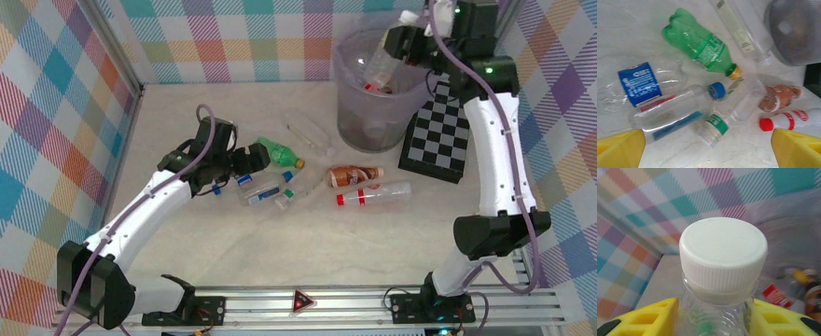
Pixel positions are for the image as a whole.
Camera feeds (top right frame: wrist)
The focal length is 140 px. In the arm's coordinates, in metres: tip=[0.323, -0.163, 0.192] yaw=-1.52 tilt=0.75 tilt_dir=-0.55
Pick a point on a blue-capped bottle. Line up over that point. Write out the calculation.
Blue-capped bottle: pixel (675, 114)
Spot straight below the gripper: (668, 119)
Error right in the image ≈ 0.010 m
Error up in the image ≈ 0.007 m
Image right, in the arm's axes = (cos(yaw), sin(yaw)) = (cos(-1.52), sin(-1.52)) = (0.051, -0.999)
Image up, in the arm's axes = (-sin(yaw), cos(yaw)) = (0.999, 0.051)
Move = error right × image right + error up × image up = 0.010 × (0.051, -0.999) + 0.007 × (0.999, 0.051) = (0.008, -0.010) m
Target = tip + move = (0.323, -0.163) + (0.008, -0.010) = (0.331, -0.173) m
Distance to move = √(0.008² + (-0.010)²) = 0.013 m
Lined up before moving (within 0.02 m)? 0.013 < 0.02, so yes
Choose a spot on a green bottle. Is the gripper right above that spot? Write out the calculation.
Green bottle: pixel (700, 47)
Spot straight below the gripper: (668, 119)
Error right in the image ≈ 0.045 m
Error up in the image ≈ 0.113 m
Image right, in the arm's axes = (cos(yaw), sin(yaw)) = (cos(-1.52), sin(-1.52)) = (0.051, -0.999)
Image up, in the arm's axes = (-sin(yaw), cos(yaw)) = (0.999, 0.051)
Move = error right × image right + error up × image up = 0.045 × (0.051, -0.999) + 0.113 × (0.999, 0.051) = (0.115, -0.039) m
Target = tip + move = (0.323, -0.163) + (0.115, -0.039) = (0.438, -0.202) m
Distance to move = √(0.115² + (-0.039)²) = 0.121 m
Lined up (within 0.02 m)? 0.121 ≥ 0.02, so no
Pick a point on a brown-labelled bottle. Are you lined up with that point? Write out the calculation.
Brown-labelled bottle: pixel (775, 98)
Spot straight below the gripper: (668, 119)
Error right in the image ≈ 0.212 m
Error up in the image ≈ 0.032 m
Image right, in the arm's axes = (cos(yaw), sin(yaw)) = (cos(-1.52), sin(-1.52)) = (0.051, -0.999)
Image up, in the arm's axes = (-sin(yaw), cos(yaw)) = (0.999, 0.051)
Move = error right × image right + error up × image up = 0.212 × (0.051, -0.999) + 0.032 × (0.999, 0.051) = (0.043, -0.210) m
Target = tip + move = (0.323, -0.163) + (0.043, -0.210) = (0.366, -0.373) m
Distance to move = √(0.043² + (-0.210)²) = 0.214 m
Lined up (within 0.02 m)? 0.214 ≥ 0.02, so no
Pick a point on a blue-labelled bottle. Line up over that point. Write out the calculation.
Blue-labelled bottle: pixel (639, 84)
Spot straight below the gripper: (668, 119)
Error right in the image ≈ -0.042 m
Error up in the image ≈ 0.048 m
Image right, in the arm's axes = (cos(yaw), sin(yaw)) = (cos(-1.52), sin(-1.52)) = (0.051, -0.999)
Image up, in the arm's axes = (-sin(yaw), cos(yaw)) = (0.999, 0.051)
Move = error right × image right + error up × image up = -0.042 × (0.051, -0.999) + 0.048 × (0.999, 0.051) = (0.046, 0.044) m
Target = tip + move = (0.323, -0.163) + (0.046, 0.044) = (0.369, -0.119) m
Distance to move = √(0.046² + 0.044²) = 0.064 m
Lined up before moving (within 0.02 m)? 0.064 ≥ 0.02, so no
